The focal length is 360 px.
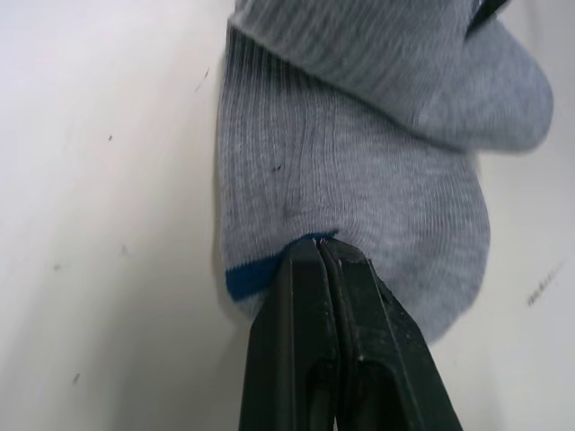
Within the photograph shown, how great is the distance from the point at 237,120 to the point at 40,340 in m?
0.08

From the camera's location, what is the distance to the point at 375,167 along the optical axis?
0.354 feet

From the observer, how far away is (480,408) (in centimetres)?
9.4

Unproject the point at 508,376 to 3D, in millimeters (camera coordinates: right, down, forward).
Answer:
(62, 45, 98)

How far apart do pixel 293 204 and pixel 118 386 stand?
6.4 centimetres

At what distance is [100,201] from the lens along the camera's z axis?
107 mm

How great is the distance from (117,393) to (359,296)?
0.219 ft

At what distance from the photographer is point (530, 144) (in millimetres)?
123

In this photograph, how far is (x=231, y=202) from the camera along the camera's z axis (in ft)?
0.31

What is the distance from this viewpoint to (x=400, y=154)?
11.2 centimetres

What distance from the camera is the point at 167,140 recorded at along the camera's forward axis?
0.11 metres

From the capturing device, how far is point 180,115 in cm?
11.6

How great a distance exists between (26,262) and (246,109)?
76mm

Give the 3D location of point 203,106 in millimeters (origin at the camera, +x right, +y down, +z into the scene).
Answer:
(-28, -36, 117)

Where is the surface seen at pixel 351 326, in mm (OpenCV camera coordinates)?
(11, 19, 60)

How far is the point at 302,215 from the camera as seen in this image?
0.09 m

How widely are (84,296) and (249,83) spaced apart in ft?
0.25

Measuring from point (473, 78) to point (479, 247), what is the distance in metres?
0.06
